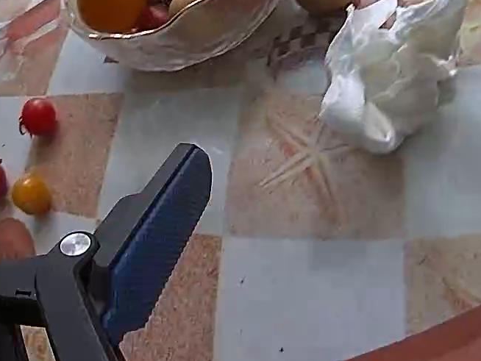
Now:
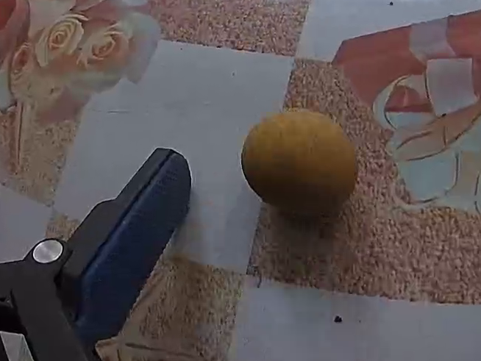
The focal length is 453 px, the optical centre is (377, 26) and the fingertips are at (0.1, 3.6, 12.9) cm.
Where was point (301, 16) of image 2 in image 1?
[208, 360]
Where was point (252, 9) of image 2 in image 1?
[170, 350]
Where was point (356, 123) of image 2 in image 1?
out of view
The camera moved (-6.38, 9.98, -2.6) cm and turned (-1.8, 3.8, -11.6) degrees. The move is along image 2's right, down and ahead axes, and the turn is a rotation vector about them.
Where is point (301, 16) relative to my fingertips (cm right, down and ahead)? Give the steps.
Same point in image 1: (208, 360)
Lens distortion: too large to triangulate
Depth ≈ 14.2 cm
Right of the camera = (x - centre x) × depth / focal length = (301 - 377) × 14.2 / 453 = -2.4 cm
Down from the camera = (y - centre y) × depth / focal length = (16 - 26) × 14.2 / 453 = -0.3 cm
Offset = (right, down, depth) - fingertips = (-2.4, -0.3, 14.2) - (0.1, 3.6, 12.9) = (-2.5, -3.9, 1.3) cm
Between the fingers? no
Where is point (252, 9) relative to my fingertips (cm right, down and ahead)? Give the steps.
Same point in image 1: (170, 350)
Lens distortion: too large to triangulate
Depth ≈ 14.3 cm
Right of the camera = (x - centre x) × depth / focal length = (252 - 377) × 14.3 / 453 = -3.9 cm
Down from the camera = (y - centre y) × depth / focal length = (9 - 26) × 14.3 / 453 = -0.5 cm
Offset = (right, down, depth) - fingertips = (-3.9, -0.5, 14.3) - (0.1, 3.6, 12.9) = (-4.0, -4.1, 1.4) cm
Between the fingers? no
